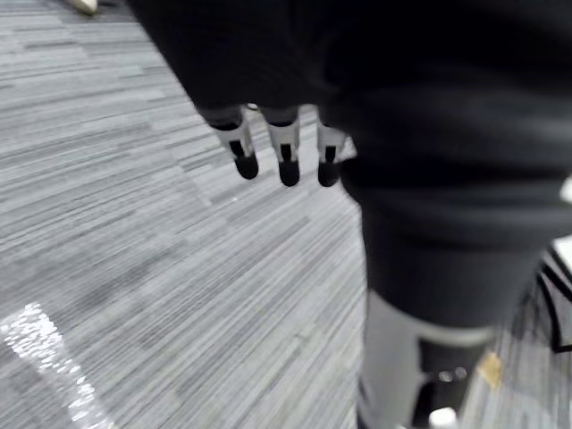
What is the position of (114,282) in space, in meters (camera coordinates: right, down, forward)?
(-0.285, 0.096, 0.433)

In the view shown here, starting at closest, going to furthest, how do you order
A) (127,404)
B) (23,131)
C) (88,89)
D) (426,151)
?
(426,151) → (127,404) → (23,131) → (88,89)

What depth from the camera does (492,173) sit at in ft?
0.170

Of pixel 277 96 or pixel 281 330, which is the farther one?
pixel 281 330

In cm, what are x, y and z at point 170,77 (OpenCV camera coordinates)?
(-31.8, -37.6, 70.0)

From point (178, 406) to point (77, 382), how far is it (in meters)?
0.138

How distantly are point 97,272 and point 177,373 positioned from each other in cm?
20.2

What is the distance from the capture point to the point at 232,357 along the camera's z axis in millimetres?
452

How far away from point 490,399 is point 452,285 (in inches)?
36.92

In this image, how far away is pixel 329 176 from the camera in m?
0.173

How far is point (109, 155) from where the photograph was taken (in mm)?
527

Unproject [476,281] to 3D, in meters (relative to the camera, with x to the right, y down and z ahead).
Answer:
(0.041, 0.013, 0.061)

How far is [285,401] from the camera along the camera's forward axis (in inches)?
17.89

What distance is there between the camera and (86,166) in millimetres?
498

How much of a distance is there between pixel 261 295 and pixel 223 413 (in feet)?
0.626

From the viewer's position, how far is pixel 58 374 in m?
0.358

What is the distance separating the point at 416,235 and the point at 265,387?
18.95 inches

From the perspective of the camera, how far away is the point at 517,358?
33.41 inches

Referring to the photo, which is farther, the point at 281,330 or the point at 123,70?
the point at 123,70

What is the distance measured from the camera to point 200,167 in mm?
605

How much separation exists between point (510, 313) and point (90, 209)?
571 mm

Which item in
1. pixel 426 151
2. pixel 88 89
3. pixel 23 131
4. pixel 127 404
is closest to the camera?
pixel 426 151

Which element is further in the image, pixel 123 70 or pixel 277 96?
pixel 123 70
